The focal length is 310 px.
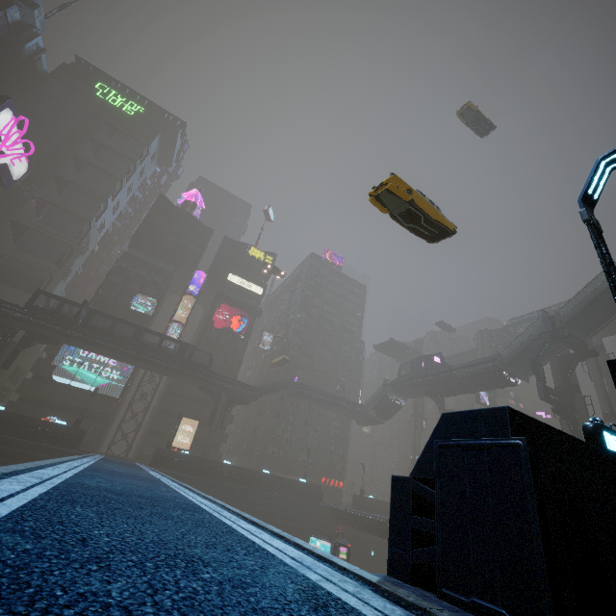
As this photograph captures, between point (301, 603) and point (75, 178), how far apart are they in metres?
75.9

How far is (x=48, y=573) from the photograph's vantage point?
186 centimetres

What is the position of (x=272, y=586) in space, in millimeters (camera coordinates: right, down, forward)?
(-290, 2301, 2543)

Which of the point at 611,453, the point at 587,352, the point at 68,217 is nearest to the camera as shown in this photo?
the point at 611,453

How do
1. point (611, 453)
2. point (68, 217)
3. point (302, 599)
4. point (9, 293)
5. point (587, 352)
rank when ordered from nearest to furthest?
point (302, 599), point (611, 453), point (587, 352), point (9, 293), point (68, 217)

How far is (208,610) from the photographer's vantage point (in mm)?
1842

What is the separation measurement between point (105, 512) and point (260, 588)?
109 inches

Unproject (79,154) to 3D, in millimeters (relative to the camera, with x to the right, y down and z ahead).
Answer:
(-44670, -30000, 60188)

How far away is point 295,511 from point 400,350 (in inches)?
1400

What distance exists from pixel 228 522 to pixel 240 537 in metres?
1.42

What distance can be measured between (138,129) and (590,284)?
85.3 metres

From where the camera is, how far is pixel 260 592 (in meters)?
2.34

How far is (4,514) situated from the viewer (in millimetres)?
2883

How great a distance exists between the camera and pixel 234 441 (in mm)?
62469

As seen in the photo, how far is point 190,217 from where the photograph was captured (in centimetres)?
6225

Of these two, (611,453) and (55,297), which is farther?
(55,297)

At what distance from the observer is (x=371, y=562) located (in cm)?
4422

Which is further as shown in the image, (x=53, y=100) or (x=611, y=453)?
(x=53, y=100)

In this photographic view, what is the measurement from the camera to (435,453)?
4.12 meters

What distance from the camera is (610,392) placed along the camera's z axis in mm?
38688

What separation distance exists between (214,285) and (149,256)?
43.6 ft

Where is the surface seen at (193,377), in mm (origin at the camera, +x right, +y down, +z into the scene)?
(-15623, 9558, 42188)

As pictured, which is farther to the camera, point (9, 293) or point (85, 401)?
point (9, 293)
